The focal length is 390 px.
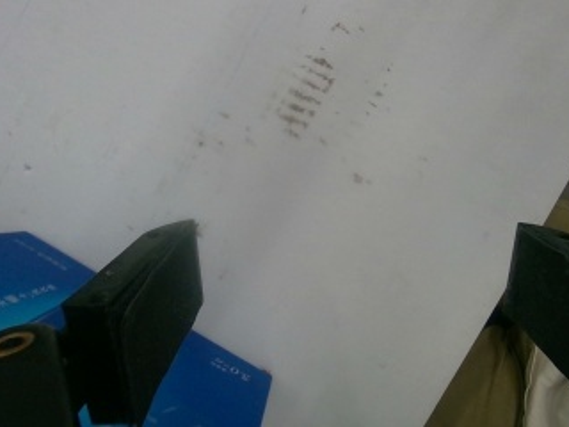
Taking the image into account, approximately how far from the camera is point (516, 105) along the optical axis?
32.2 centimetres

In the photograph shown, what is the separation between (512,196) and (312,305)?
7.90 inches

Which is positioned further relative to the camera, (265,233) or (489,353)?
(489,353)

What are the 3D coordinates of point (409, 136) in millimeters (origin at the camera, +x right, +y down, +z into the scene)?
(109, -67, 327)

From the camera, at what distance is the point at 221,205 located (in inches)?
13.26

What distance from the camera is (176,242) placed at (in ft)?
0.293

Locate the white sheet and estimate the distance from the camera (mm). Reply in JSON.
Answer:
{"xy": [365, 134], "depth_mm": 329}

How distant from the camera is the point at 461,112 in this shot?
0.324 metres

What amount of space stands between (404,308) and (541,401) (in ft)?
0.746

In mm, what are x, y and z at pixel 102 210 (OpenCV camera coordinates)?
(-155, -2, 343)

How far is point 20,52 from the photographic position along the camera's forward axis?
344 millimetres

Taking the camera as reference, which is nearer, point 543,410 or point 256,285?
point 256,285

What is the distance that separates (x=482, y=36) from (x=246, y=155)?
230mm

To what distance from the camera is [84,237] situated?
1.128 ft

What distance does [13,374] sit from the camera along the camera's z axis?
5.7cm

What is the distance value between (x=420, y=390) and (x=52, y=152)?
14.97 inches

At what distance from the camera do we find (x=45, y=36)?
1.123 feet
